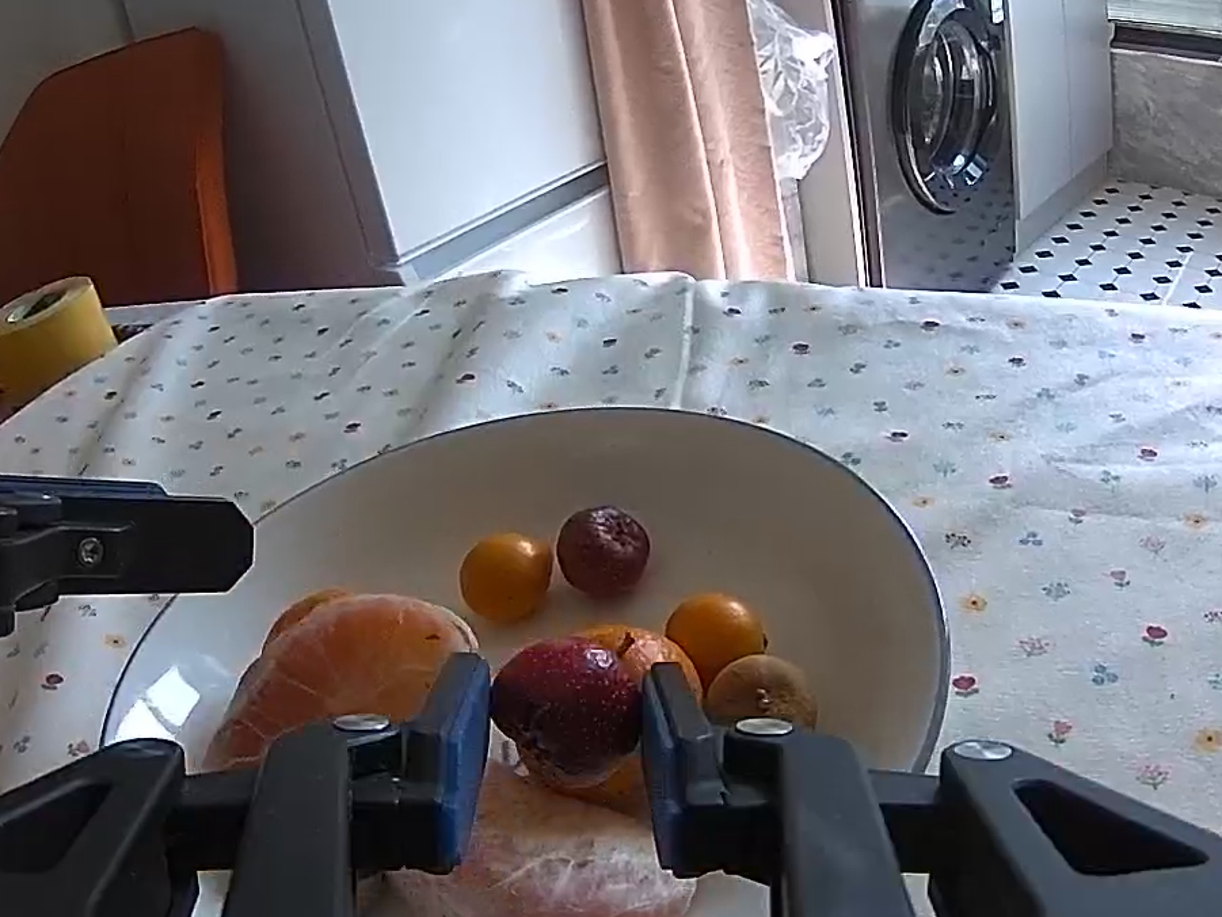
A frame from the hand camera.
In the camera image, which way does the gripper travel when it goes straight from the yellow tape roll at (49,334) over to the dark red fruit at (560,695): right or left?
Right.
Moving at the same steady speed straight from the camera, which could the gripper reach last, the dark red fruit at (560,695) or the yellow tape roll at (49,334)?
The yellow tape roll.
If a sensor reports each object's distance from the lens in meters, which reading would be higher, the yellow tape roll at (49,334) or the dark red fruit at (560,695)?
The yellow tape roll.
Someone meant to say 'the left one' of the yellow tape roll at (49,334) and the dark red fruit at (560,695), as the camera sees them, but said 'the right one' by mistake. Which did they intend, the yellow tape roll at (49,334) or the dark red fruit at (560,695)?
The yellow tape roll.
